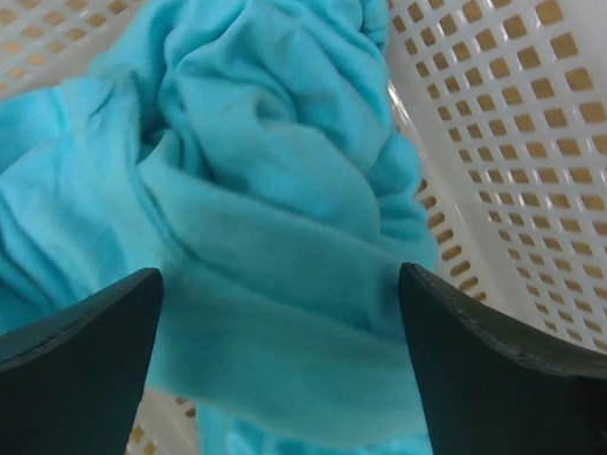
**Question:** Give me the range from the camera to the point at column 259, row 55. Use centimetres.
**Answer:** 15.3 centimetres.

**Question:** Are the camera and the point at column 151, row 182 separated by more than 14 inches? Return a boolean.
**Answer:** False

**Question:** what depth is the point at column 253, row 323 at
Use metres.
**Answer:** 0.143 metres.

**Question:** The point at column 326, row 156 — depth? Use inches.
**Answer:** 5.8 inches.

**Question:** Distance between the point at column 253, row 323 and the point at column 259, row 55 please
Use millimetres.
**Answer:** 88 millimetres.

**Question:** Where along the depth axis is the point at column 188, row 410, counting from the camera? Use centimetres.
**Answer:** 25.0 centimetres.

